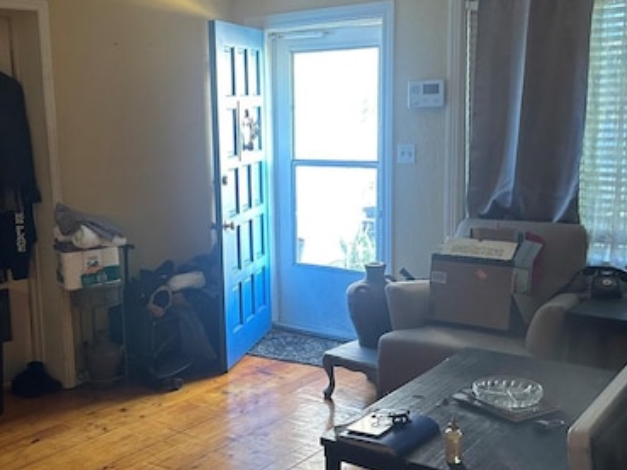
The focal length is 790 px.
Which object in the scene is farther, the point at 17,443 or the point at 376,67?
the point at 376,67

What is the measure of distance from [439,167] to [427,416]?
2.01 m

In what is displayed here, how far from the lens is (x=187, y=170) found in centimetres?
477

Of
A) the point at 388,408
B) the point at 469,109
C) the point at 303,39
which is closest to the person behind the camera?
the point at 388,408

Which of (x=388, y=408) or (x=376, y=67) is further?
(x=376, y=67)

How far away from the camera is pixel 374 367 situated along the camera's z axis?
12.8 feet

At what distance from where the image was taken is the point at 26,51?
154 inches

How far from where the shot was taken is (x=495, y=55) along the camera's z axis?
3993 millimetres

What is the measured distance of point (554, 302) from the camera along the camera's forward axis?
3443mm

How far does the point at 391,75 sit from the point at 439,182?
2.12 ft

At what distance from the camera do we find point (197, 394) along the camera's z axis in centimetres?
409

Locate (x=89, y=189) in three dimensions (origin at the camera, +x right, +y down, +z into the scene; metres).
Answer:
(-1.22, -0.25, 4.20)

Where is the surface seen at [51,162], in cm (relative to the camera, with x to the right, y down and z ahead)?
(-135, -38, 396)

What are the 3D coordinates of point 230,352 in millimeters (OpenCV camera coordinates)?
(-472, 662, 4447)

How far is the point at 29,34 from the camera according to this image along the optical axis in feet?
12.8

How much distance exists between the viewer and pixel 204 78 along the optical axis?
4.82 meters

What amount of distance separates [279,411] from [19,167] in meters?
1.80

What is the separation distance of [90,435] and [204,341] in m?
0.96

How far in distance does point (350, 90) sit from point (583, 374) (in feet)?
7.90

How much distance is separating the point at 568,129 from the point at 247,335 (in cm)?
210

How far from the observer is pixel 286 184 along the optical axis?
16.8ft

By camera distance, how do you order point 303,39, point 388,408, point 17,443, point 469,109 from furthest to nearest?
point 303,39
point 469,109
point 17,443
point 388,408

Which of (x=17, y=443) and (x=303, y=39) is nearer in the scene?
(x=17, y=443)
